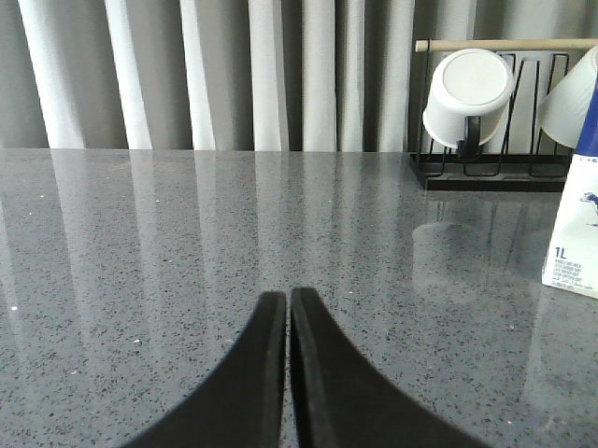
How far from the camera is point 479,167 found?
0.663 metres

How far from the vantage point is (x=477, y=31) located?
0.702 meters

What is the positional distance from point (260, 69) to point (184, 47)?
0.127 metres

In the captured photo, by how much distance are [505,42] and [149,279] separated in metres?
0.503

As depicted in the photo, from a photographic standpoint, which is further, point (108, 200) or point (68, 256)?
point (108, 200)

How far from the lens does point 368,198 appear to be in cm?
56.2

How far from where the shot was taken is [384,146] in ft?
2.561

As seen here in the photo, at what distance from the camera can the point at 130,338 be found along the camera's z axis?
0.314 meters

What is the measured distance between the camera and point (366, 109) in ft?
2.542

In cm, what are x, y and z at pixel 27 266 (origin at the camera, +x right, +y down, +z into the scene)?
(-24.4, 5.7, 41.4)

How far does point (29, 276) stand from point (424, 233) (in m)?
0.367

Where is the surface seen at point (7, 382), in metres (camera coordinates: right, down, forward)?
(-0.177, 0.108, 0.279)

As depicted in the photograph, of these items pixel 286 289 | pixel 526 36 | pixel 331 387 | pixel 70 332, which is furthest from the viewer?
pixel 526 36

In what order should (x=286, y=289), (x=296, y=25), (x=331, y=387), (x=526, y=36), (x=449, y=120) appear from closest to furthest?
1. (x=331, y=387)
2. (x=286, y=289)
3. (x=449, y=120)
4. (x=526, y=36)
5. (x=296, y=25)

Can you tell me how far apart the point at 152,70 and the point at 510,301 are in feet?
2.133

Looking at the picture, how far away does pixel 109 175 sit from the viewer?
0.662 meters

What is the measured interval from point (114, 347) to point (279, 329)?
0.252 metres

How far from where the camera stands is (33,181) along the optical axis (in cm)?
64.6

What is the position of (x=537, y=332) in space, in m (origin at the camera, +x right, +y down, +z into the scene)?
(0.161, 0.088, 0.313)

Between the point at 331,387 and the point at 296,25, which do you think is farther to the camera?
the point at 296,25

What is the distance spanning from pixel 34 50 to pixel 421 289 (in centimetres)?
73.1

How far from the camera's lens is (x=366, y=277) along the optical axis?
1.254ft
